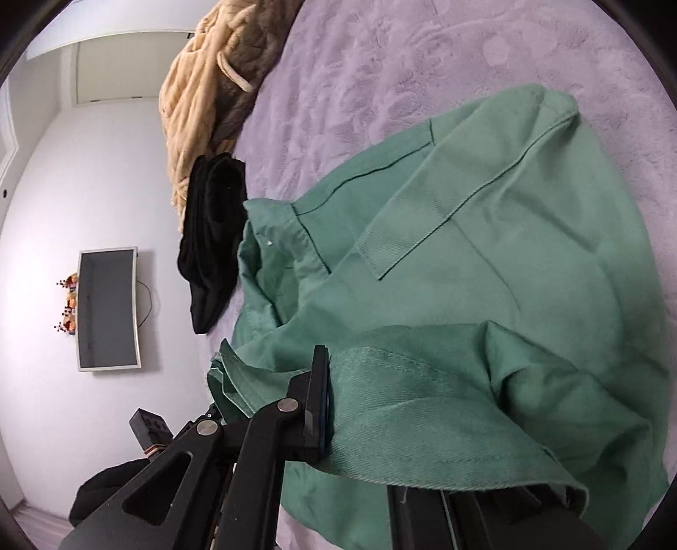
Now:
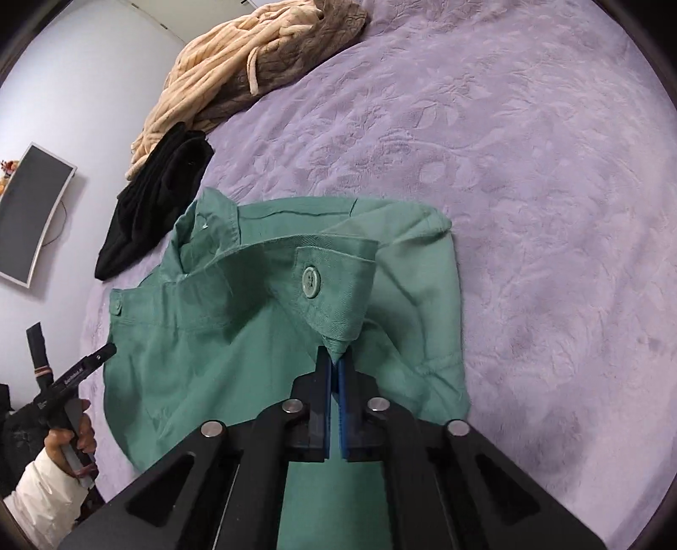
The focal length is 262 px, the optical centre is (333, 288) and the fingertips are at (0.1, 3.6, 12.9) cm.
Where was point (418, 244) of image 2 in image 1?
[558, 147]
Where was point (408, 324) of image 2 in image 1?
[596, 288]
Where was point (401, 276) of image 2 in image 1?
[561, 211]
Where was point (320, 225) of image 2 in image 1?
[400, 175]
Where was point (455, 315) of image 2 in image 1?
[645, 246]
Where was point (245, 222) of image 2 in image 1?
[308, 218]
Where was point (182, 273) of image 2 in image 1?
[268, 303]
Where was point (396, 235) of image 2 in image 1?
[521, 142]
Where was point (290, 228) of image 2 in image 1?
[363, 198]
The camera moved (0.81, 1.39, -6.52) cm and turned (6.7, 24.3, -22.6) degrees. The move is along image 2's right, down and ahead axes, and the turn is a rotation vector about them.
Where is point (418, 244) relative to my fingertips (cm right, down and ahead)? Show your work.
In image 1: (558, 147)
Lens distortion: too large to triangulate
Depth by eye ≈ 15.9 cm
Right of the camera ≈ 5.4 cm
Down from the camera ≈ -2.8 cm
From the fingertips = (right, down, depth) − fingertips = (5.4, -2.8, 15.9) − (0.1, 3.6, 12.9) = (5.3, -6.4, 3.0) cm
Would closing now pinch that exact spot? no
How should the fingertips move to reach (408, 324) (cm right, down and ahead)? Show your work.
In image 1: (596, 288)
Lens distortion: too large to triangulate
Depth by eye ≈ 15.1 cm
Right of the camera ≈ 4.5 cm
Down from the camera ≈ 2.1 cm
From the fingertips = (right, down, depth) − fingertips = (4.5, 2.1, 15.1) − (0.1, 3.6, 12.9) = (4.4, -1.5, 2.2) cm
Would closing now pinch that exact spot? no
